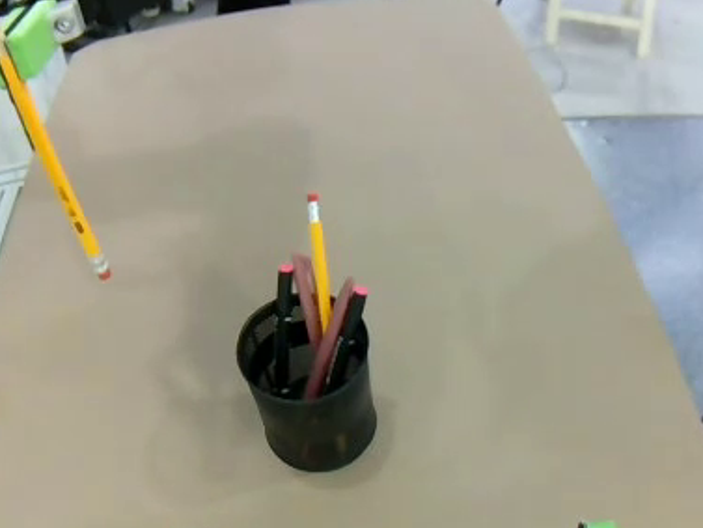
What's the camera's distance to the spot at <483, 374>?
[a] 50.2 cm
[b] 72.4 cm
[a]

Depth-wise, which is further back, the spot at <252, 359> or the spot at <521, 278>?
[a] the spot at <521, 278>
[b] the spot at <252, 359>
[a]

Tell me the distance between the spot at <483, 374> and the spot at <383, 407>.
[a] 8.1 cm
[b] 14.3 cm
[a]

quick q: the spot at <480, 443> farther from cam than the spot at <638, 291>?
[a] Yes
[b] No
[b]

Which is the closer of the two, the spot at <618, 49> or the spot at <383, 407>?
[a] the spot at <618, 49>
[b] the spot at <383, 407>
[b]

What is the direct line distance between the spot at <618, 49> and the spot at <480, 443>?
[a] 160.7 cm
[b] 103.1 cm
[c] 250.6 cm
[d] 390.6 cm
[c]

